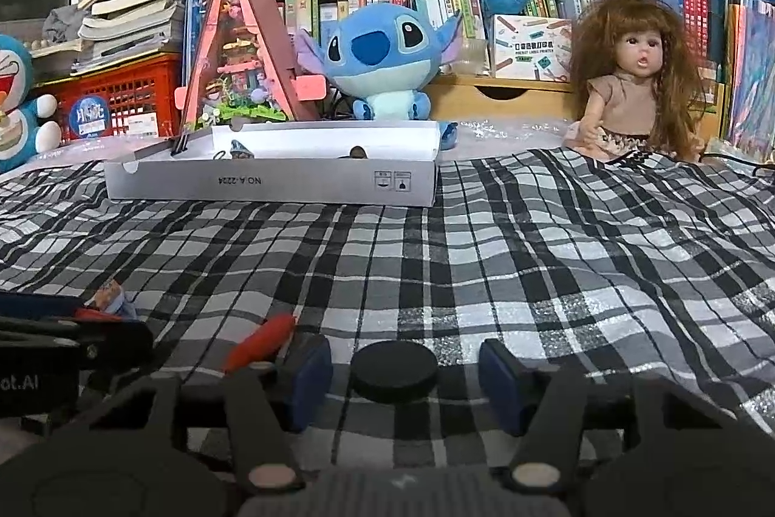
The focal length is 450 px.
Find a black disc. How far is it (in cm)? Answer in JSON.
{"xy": [389, 372], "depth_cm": 16.1}
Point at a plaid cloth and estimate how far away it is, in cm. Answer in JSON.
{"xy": [716, 281], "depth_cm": 21.7}
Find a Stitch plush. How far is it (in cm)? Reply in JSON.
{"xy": [382, 54], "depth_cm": 50.5}
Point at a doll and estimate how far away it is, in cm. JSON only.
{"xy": [635, 78], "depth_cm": 50.8}
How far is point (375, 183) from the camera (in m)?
0.331
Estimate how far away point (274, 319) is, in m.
0.188
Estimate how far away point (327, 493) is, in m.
0.052
